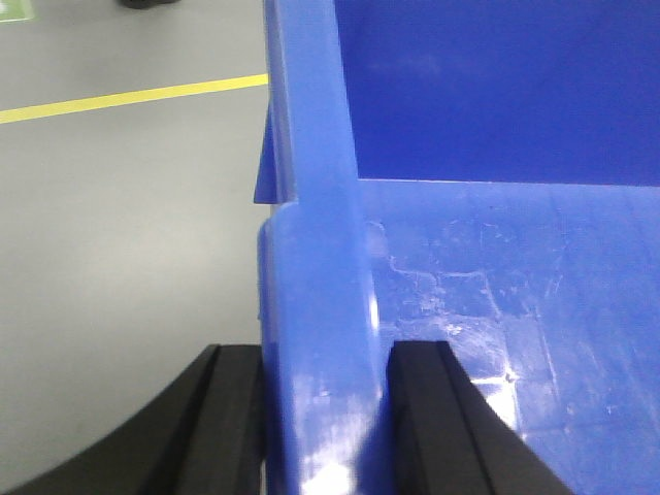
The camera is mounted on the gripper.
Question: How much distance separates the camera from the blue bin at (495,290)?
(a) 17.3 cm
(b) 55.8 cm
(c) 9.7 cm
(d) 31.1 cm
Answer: (d)

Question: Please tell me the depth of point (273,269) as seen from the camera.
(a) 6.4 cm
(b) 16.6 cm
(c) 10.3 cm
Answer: (c)

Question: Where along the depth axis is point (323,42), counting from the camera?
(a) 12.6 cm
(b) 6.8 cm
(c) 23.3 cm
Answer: (a)

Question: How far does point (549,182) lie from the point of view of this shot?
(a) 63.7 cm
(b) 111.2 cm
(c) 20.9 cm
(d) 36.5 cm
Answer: (d)

